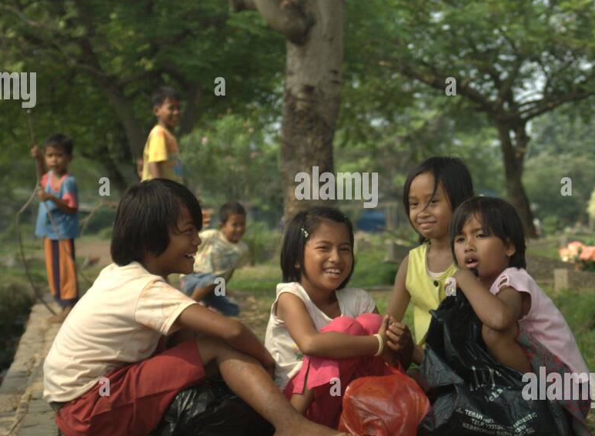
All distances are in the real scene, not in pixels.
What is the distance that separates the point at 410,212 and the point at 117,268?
1.48 metres

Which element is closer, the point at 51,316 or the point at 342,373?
the point at 342,373

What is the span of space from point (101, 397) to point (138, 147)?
50.0ft

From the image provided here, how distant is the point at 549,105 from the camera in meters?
29.2

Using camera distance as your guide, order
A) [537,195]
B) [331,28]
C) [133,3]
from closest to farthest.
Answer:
[331,28] → [133,3] → [537,195]

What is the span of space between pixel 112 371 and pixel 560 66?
2480cm

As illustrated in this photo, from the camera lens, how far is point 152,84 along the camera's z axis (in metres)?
20.7

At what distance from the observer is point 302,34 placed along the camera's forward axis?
10.9m

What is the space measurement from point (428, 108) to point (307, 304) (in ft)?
94.1

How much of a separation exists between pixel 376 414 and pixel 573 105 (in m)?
26.8

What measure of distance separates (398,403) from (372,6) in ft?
51.7

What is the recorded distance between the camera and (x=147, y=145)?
8.97m

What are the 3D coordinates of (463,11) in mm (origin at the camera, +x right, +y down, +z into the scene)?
(3734, -4625, 25862)

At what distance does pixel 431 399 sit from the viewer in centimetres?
505

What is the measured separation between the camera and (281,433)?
4.90 meters

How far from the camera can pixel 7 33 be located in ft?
61.1

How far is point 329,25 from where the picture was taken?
35.9ft

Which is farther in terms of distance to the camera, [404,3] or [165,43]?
[404,3]

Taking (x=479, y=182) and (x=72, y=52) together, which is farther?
(x=479, y=182)

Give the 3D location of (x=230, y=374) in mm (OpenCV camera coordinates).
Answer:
(-287, 673, 4971)

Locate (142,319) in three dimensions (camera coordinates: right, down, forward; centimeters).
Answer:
(-66, 43, 494)

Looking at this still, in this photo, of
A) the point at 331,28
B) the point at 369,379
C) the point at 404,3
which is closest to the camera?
the point at 369,379

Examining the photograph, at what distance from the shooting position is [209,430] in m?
5.05
